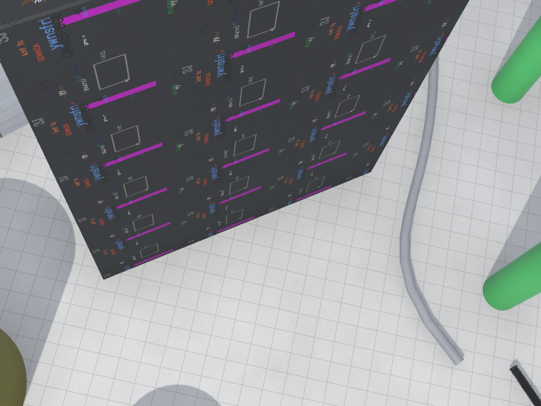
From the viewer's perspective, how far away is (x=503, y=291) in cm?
49.5

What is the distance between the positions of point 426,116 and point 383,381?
18.8 cm

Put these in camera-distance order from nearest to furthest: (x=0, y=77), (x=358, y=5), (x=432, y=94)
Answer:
(x=358, y=5) < (x=0, y=77) < (x=432, y=94)

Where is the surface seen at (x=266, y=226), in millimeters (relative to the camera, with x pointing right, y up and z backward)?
(-2, -16, -528)

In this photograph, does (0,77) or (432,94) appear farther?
(432,94)

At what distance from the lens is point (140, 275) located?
51.0cm

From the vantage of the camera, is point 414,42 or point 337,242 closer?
point 414,42

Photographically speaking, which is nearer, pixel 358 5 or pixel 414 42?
pixel 358 5

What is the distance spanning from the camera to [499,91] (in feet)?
1.864

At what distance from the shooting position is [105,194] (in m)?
0.374

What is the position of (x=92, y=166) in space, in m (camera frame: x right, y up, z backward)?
(-0.076, 0.016, -0.338)

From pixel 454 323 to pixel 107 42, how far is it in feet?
1.116

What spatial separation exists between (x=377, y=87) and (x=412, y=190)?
154 mm

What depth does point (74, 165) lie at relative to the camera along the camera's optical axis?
33.0 centimetres

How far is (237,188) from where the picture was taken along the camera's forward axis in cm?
45.2

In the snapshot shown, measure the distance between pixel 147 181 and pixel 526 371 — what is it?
28.6 centimetres

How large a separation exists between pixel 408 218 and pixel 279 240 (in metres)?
0.088

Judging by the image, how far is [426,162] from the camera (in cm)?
54.8

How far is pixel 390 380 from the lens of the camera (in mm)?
502

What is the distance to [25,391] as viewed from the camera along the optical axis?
1.568 ft

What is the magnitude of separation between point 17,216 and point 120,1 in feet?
1.017

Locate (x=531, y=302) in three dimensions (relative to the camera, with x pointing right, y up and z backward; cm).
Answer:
(17.4, -6.7, -52.7)

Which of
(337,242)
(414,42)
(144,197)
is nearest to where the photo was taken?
(414,42)
